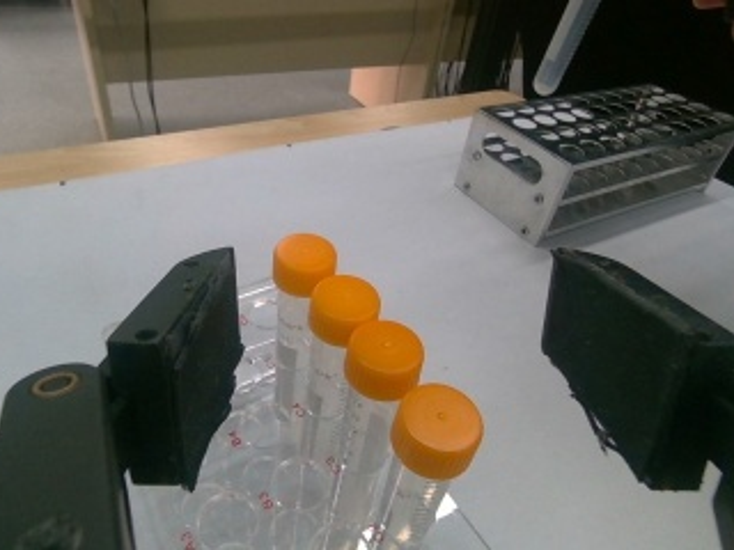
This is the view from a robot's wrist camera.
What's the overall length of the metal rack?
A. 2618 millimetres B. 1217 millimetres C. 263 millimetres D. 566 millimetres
C
